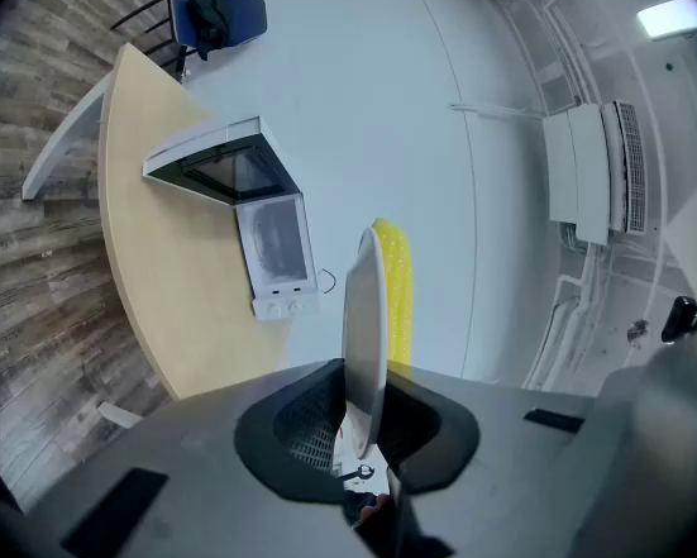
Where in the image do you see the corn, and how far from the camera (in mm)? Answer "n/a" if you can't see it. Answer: [394, 286], 110 mm
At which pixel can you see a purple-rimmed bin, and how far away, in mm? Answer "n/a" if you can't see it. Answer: n/a
